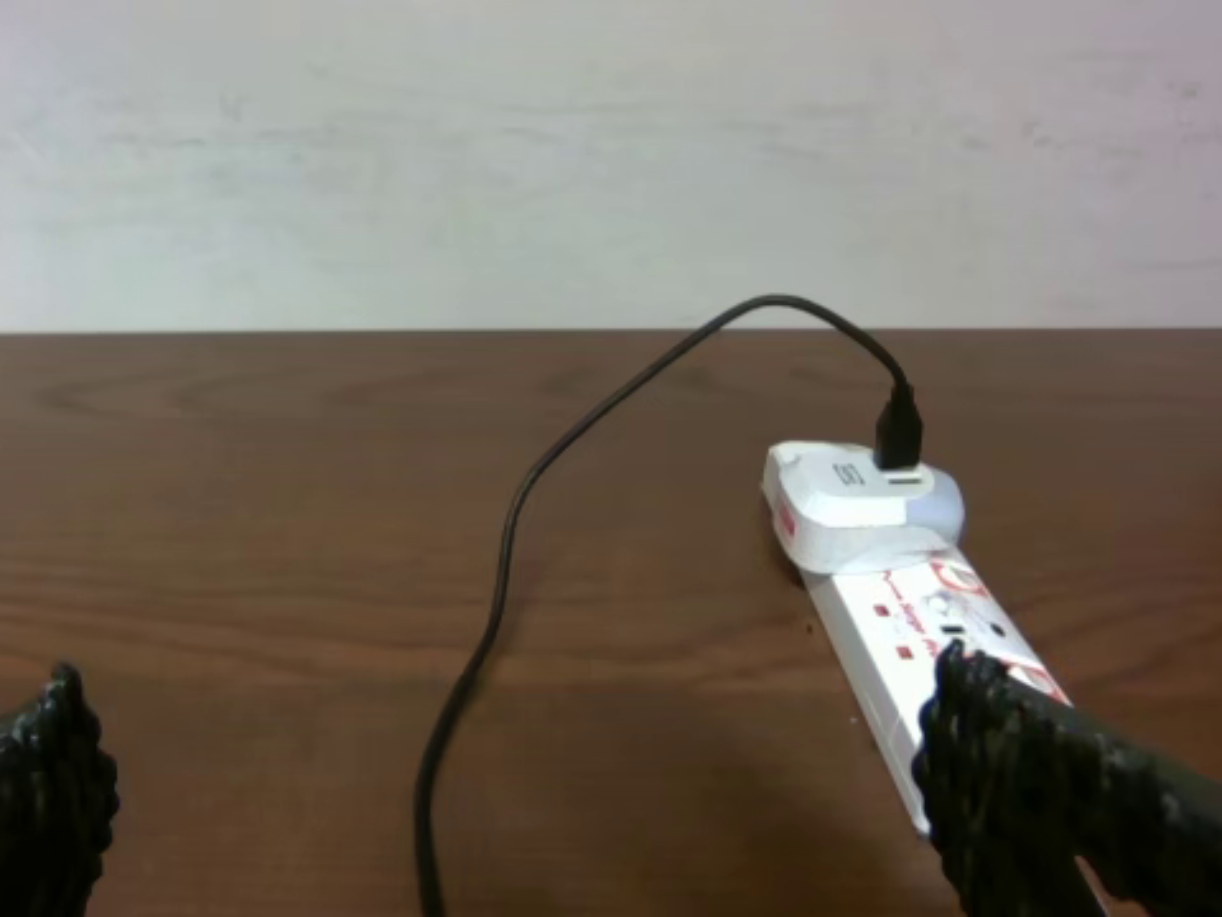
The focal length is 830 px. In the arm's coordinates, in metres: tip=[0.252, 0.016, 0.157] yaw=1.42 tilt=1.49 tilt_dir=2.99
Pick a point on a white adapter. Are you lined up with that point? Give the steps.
White adapter: pixel (866, 490)
Spot straight below the gripper: below the image
Gap right in the image ~ 0.142 m
Gap up in the image ~ 0.211 m
Image right, in the arm's axes = (cos(yaw), sin(yaw)) = (cos(1.42), sin(1.42)) = (0.150, 0.989)
Image up, in the arm's axes = (-sin(yaw), cos(yaw)) = (-0.989, 0.150)
Move = gap right * image right + gap up * image up = 0.142 * (0.150, 0.989) + 0.211 * (-0.989, 0.150) = (-0.187, 0.172) m
Goal = tip + move = (0.252, 0.016) + (-0.187, 0.172) = (0.065, 0.188) m
Distance to move = sqrt((-0.187)**2 + 0.172**2) = 0.254 m
Lined up (within 0.02 m)? 0.254 >= 0.02, so no
